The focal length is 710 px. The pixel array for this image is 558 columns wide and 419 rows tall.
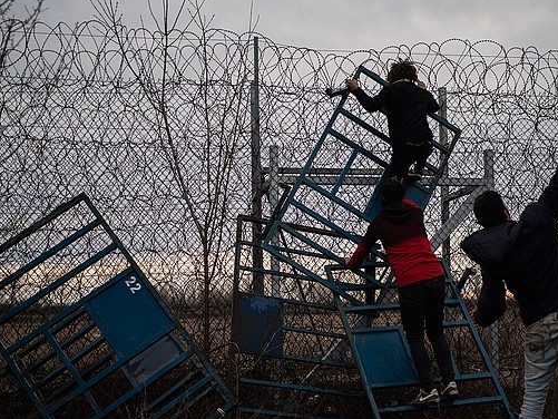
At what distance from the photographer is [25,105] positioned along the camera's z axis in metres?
5.46

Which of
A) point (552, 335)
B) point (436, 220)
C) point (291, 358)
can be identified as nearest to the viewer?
point (552, 335)

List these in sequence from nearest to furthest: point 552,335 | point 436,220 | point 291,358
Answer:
1. point 552,335
2. point 291,358
3. point 436,220

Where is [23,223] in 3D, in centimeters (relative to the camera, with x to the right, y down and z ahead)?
(-187, 10, 531)

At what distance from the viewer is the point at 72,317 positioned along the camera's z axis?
4935 mm

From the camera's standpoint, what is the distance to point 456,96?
5912 millimetres

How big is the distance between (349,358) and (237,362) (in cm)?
144

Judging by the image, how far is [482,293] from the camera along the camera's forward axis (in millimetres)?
4091

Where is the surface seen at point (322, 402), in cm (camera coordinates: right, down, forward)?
(32, 144, 522)

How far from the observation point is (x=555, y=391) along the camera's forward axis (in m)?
5.13

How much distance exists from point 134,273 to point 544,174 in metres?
3.47

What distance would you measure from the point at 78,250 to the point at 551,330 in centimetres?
330

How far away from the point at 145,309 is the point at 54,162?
58.8 inches

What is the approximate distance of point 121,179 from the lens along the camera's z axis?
5515 millimetres

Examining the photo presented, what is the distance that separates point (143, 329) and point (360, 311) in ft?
5.01

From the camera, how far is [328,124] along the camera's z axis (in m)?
5.48

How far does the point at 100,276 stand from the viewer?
16.7 feet

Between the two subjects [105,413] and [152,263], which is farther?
[152,263]

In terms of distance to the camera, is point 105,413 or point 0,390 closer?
point 105,413

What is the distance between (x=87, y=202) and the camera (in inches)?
192

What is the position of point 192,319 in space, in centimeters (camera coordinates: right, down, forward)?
(-64, 81, 527)

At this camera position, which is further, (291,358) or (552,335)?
(291,358)

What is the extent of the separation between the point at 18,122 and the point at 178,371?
220 cm
